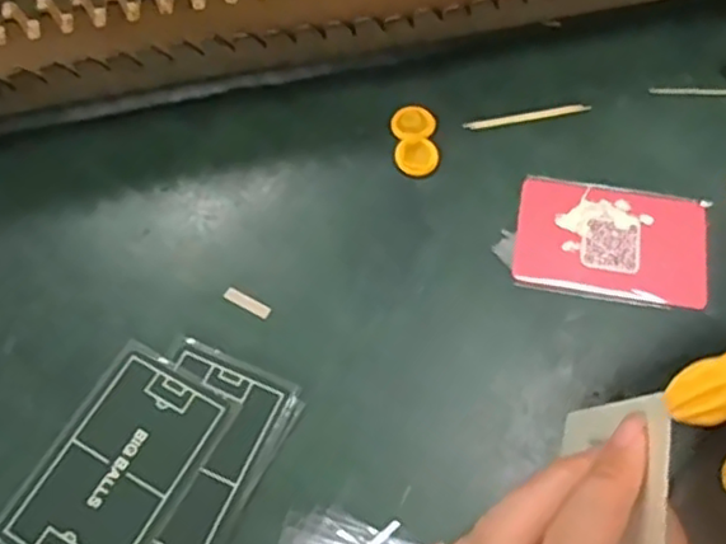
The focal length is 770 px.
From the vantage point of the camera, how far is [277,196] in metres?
0.366

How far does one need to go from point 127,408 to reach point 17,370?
0.172 ft

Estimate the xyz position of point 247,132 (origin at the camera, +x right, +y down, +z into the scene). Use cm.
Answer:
(-5.7, -7.0, 38.1)

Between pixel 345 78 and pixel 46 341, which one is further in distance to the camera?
pixel 345 78

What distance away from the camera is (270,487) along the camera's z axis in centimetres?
31.3

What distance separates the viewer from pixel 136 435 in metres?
0.322

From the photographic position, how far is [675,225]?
35.2cm

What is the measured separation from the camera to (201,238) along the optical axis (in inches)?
14.15

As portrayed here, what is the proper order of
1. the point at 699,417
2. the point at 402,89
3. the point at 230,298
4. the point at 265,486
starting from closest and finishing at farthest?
the point at 699,417, the point at 265,486, the point at 230,298, the point at 402,89

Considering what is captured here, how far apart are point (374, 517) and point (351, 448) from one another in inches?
1.11

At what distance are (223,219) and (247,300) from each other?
43mm

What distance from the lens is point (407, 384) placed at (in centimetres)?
32.6

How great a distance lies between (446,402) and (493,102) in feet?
0.506

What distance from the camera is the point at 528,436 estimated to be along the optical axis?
0.319 m

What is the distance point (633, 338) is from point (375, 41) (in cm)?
18.4

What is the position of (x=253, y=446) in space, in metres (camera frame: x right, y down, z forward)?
(-0.043, 0.070, 0.320)

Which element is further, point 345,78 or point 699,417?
point 345,78

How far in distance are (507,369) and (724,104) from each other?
0.593 feet

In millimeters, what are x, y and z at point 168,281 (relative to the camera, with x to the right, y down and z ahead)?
(-87, 3, 352)

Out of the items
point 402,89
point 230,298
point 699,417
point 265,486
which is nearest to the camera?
point 699,417

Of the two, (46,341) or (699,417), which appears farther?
(46,341)

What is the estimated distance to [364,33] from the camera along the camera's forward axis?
361 millimetres

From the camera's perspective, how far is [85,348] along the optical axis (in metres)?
0.340
